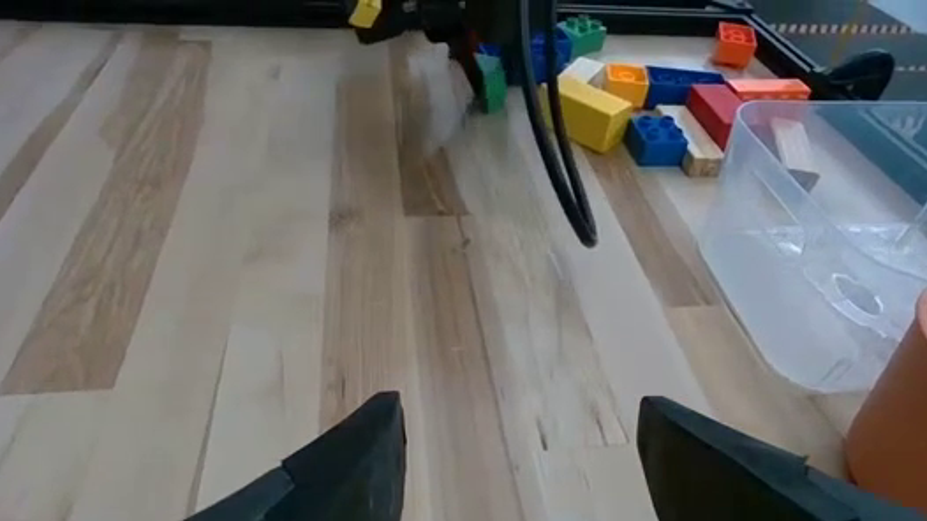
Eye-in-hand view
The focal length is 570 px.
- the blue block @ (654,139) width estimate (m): 0.042
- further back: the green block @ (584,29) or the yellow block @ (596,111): green block
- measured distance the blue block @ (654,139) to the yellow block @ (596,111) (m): 0.045
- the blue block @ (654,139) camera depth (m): 0.392
